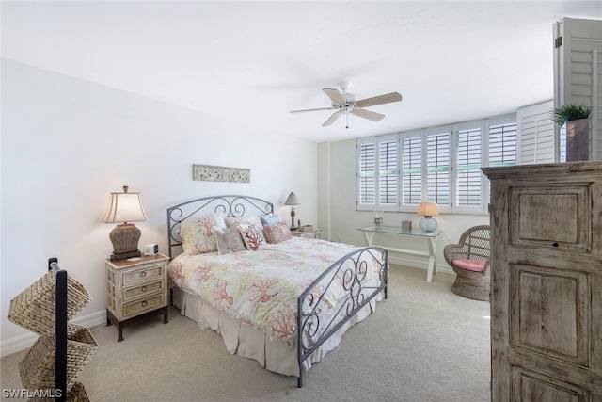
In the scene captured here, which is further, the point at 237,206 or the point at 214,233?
the point at 237,206

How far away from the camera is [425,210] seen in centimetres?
420

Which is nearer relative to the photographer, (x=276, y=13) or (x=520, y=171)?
(x=520, y=171)

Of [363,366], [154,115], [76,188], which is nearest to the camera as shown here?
[363,366]

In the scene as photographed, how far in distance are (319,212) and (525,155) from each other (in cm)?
379

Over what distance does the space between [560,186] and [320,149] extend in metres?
4.96

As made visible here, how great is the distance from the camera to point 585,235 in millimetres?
1024

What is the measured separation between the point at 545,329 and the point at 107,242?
3.72 metres

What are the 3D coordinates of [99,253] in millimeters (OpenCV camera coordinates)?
(-2258, 589, 2742)

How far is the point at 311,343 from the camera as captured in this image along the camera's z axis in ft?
6.42

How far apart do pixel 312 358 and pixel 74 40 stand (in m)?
3.23

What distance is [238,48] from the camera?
2.05 metres

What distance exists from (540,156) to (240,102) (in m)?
3.88

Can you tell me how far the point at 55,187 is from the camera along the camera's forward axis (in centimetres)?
245

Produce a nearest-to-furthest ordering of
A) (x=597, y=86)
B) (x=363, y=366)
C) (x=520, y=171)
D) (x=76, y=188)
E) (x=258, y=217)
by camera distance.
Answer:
(x=520, y=171)
(x=597, y=86)
(x=363, y=366)
(x=76, y=188)
(x=258, y=217)

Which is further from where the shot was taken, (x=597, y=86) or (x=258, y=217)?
(x=258, y=217)

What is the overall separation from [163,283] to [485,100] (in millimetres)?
4576

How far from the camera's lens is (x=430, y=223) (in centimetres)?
416

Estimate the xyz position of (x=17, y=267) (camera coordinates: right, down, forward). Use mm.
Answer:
(-2618, 616, 2262)

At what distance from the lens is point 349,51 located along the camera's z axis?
6.88ft

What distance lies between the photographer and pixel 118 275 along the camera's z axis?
242cm

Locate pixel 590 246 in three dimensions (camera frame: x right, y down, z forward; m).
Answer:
(1.19, 0.19, 1.01)

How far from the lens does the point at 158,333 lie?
255cm
